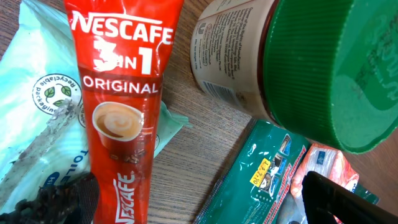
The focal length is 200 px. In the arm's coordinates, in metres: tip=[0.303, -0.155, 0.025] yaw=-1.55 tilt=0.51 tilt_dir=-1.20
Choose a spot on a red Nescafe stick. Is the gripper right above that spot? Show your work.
Red Nescafe stick: pixel (124, 106)
Where the gripper would land: (167, 147)
Gap right in the picture ≈ -0.028 m
Gap up in the picture ≈ 0.041 m
Picture right, in the arm's axes = (cos(yaw), sin(yaw)) = (cos(-1.55), sin(-1.55)) = (0.021, -1.000)
Picture up, in the arm's axes = (-sin(yaw), cos(yaw)) = (1.000, 0.021)
Move = gap right × picture right + gap up × picture up = -0.028 × (0.021, -1.000) + 0.041 × (1.000, 0.021) = (0.040, 0.029) m
New position = tip + move = (0.303, -0.155) + (0.040, 0.029) = (0.343, -0.126) m
Length of the move = √(0.040² + 0.029²) = 0.049 m
Lined up (within 0.02 m)? 0.049 ≥ 0.02, so no
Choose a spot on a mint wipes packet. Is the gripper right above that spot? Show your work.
Mint wipes packet: pixel (37, 106)
Where the gripper would land: (167, 147)
Gap right in the picture ≈ -0.060 m
Gap up in the picture ≈ 0.037 m
Picture right, in the arm's axes = (cos(yaw), sin(yaw)) = (cos(-1.55), sin(-1.55)) = (0.021, -1.000)
Picture up, in the arm's axes = (-sin(yaw), cos(yaw)) = (1.000, 0.021)
Move = gap right × picture right + gap up × picture up = -0.060 × (0.021, -1.000) + 0.037 × (1.000, 0.021) = (0.036, 0.061) m
New position = tip + move = (0.303, -0.155) + (0.036, 0.061) = (0.339, -0.094) m
Length of the move = √(0.036² + 0.061²) = 0.071 m
Lined up (within 0.02 m)? 0.071 ≥ 0.02, so no
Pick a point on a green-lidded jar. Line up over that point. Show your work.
Green-lidded jar: pixel (323, 68)
Where the gripper would land: (167, 147)
Gap right in the picture ≈ 0.017 m
Gap up in the picture ≈ 0.056 m
Picture right, in the arm's axes = (cos(yaw), sin(yaw)) = (cos(-1.55), sin(-1.55)) = (0.021, -1.000)
Picture up, in the arm's axes = (-sin(yaw), cos(yaw)) = (1.000, 0.021)
Move = gap right × picture right + gap up × picture up = 0.017 × (0.021, -1.000) + 0.056 × (1.000, 0.021) = (0.056, -0.016) m
New position = tip + move = (0.303, -0.155) + (0.056, -0.016) = (0.359, -0.171) m
Length of the move = √(0.056² + (-0.016)²) = 0.058 m
Lined up before moving (within 0.02 m)? 0.058 ≥ 0.02, so no
